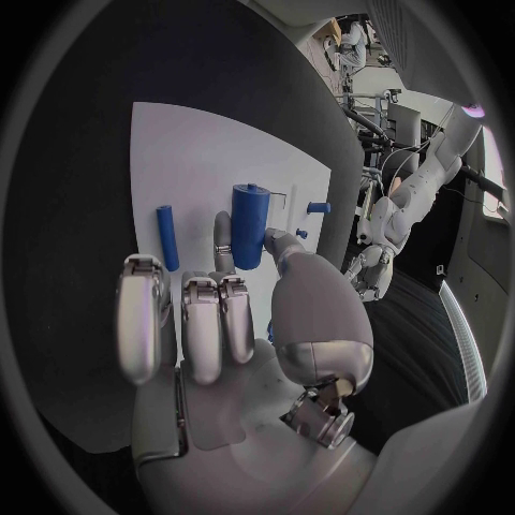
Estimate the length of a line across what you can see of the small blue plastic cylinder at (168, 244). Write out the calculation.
Real span ~ 5.0 cm
Edges: (163, 206), (172, 270)
Span in pixels = sqrt((172 - 163)**2 + (270 - 206)**2) = 65 px
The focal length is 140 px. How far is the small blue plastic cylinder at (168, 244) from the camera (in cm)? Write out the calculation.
Distance from the camera = focal length * real span / span in pixels = 140 * 5.0 / 65 = 10.8 cm
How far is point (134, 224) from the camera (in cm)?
10.4
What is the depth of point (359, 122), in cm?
52.9
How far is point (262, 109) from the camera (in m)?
0.150
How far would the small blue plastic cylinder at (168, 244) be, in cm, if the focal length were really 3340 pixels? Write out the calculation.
Distance from the camera = focal length * real span / span in pixels = 3340 * 5.0 / 65 = 256.9 cm
